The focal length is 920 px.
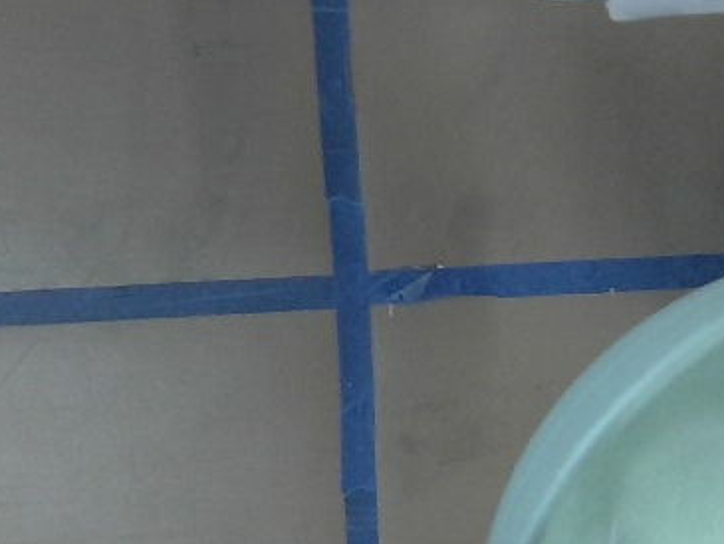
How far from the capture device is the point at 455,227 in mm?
264

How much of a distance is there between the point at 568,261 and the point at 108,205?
0.131 m

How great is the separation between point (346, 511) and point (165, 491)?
55 mm

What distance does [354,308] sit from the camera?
26.8 cm

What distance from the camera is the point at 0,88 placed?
25.5cm

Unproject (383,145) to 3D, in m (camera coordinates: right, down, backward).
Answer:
(0.006, -0.035, -0.259)

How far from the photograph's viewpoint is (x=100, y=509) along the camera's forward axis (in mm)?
279

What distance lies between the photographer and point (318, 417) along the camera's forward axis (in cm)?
27.5

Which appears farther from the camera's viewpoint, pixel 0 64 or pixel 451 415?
pixel 451 415

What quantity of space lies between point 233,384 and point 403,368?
50mm

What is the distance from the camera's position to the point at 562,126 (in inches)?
10.20

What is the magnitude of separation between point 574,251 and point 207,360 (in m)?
0.111

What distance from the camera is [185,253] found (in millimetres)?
264

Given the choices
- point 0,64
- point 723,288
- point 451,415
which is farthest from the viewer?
point 451,415

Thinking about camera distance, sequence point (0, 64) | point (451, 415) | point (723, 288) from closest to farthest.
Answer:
point (723, 288) < point (0, 64) < point (451, 415)

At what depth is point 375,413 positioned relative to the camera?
0.901 ft

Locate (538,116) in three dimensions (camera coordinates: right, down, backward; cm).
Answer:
(4.9, -4.4, -25.8)

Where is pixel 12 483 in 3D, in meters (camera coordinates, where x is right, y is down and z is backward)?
(-0.104, 0.063, -0.277)

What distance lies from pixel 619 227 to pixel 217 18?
12.6 centimetres

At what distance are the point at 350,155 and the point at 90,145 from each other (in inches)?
2.79

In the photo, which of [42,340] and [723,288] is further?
[42,340]

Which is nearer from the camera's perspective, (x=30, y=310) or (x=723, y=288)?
(x=723, y=288)

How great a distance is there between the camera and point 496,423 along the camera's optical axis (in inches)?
10.87
